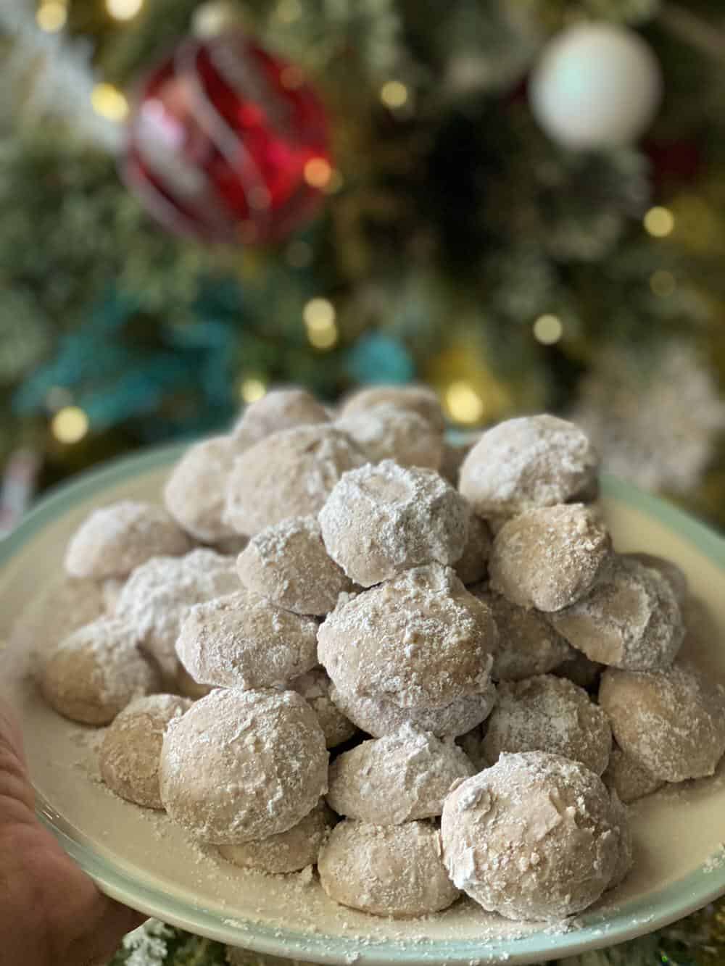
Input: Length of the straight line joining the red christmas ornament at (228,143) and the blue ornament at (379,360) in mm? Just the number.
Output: 233
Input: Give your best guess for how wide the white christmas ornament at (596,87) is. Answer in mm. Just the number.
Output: 66
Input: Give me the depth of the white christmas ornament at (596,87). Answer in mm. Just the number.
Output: 808
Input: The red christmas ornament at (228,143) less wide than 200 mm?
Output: Yep.
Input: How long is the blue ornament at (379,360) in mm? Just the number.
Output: 41
